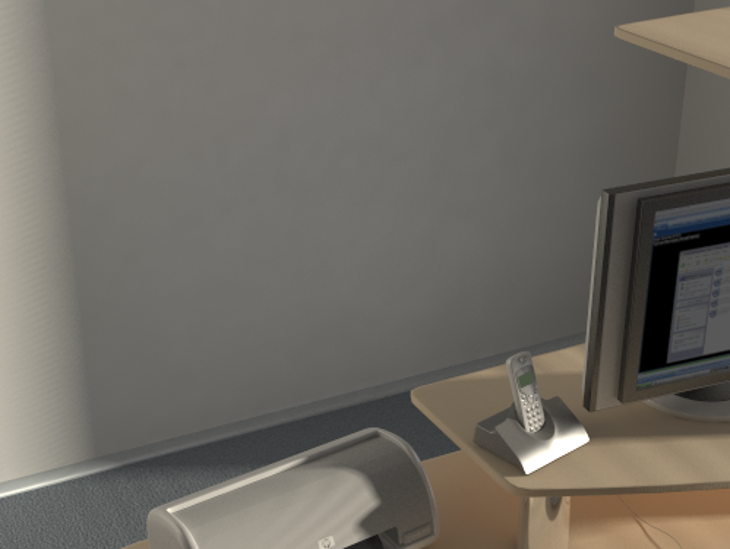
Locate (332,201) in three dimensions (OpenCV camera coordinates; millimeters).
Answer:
(-91, -204, 3634)

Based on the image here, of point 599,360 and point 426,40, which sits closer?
point 599,360

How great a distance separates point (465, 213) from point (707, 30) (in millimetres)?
1770

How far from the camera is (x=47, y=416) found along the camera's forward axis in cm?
347

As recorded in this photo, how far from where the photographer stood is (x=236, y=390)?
3729mm

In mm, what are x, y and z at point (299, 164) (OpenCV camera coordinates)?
(-180, -298, 3538)

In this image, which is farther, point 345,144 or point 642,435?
point 345,144

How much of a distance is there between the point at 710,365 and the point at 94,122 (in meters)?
1.71

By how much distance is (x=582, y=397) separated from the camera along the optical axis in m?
2.24

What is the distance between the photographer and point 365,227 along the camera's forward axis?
3.72 m

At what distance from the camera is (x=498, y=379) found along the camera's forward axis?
7.52ft

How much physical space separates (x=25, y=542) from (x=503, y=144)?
69.1 inches

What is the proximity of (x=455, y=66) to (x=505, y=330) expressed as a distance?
35.5 inches

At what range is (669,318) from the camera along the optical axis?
208 cm

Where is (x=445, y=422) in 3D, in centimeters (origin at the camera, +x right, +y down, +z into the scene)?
(13, 24, 217)

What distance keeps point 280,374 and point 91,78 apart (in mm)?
1077

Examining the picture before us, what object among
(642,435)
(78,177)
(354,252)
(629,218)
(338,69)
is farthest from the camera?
(354,252)

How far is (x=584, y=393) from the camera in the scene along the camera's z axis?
212 centimetres

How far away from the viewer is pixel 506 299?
4074 mm

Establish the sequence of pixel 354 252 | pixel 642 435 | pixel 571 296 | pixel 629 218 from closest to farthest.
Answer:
1. pixel 629 218
2. pixel 642 435
3. pixel 354 252
4. pixel 571 296

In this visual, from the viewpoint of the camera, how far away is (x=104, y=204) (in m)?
3.31

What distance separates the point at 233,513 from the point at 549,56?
7.27ft

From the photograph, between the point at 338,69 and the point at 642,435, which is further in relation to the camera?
the point at 338,69
